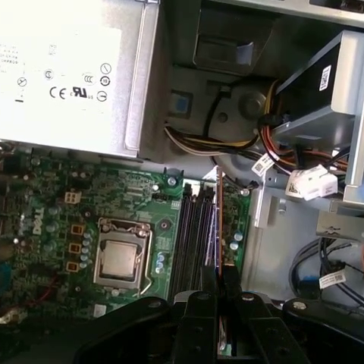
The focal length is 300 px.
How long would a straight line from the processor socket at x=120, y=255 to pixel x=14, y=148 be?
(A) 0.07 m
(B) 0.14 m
B

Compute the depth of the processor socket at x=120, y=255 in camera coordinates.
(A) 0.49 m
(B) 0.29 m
B

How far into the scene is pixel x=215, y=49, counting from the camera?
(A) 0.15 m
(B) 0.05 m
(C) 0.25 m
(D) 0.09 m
A

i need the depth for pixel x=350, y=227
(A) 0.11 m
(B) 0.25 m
B

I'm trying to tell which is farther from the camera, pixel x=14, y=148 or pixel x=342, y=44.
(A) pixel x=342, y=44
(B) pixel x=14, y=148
B

